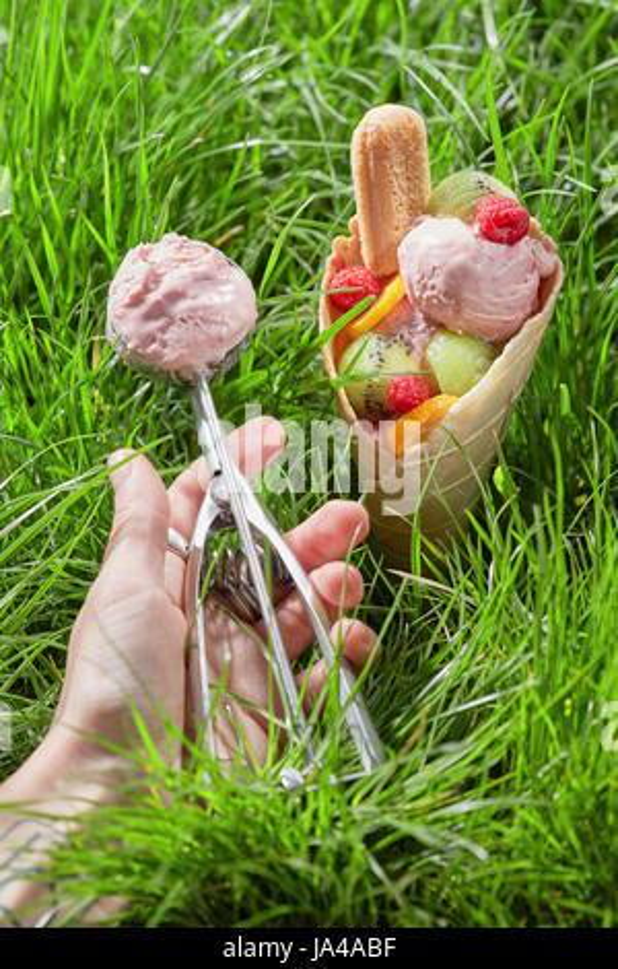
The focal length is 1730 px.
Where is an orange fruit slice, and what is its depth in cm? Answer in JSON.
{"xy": [378, 308], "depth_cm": 64.3}
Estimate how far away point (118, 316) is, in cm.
60.4
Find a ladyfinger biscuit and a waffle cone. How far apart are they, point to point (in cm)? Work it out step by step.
Ladyfinger biscuit: at (388, 182), depth ≈ 63.8 cm
Waffle cone: at (452, 440), depth ≈ 61.4 cm
Gap in the image plane ≈ 9.8 cm
Depth gap = 63.8 − 61.4 = 2.4 cm
Straight-line distance = √(gap in the image plane² + depth gap²) = √(9.8² + 2.4²) = 10.1 cm
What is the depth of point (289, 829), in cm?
53.4
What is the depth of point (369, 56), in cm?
83.6
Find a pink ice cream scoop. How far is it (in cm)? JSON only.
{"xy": [472, 277], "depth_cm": 61.2}
